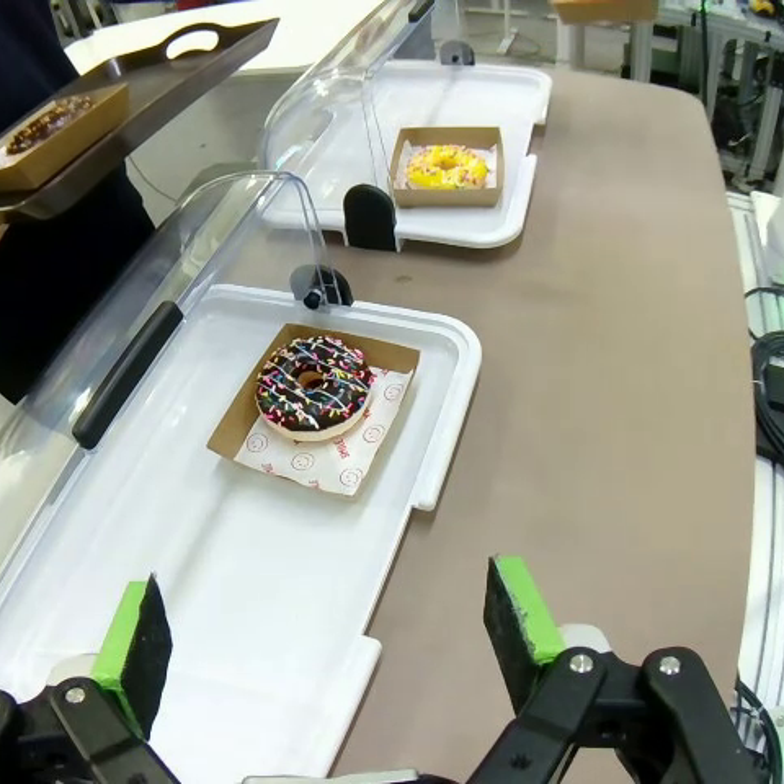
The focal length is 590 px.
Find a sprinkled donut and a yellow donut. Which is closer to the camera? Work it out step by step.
Sprinkled donut: pixel (314, 384), depth ≈ 46.9 cm
Yellow donut: pixel (445, 167), depth ≈ 63.8 cm
Depths: 46.9 < 63.8
Answer: sprinkled donut
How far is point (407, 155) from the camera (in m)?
0.684
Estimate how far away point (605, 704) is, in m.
0.083
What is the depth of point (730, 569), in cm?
34.6
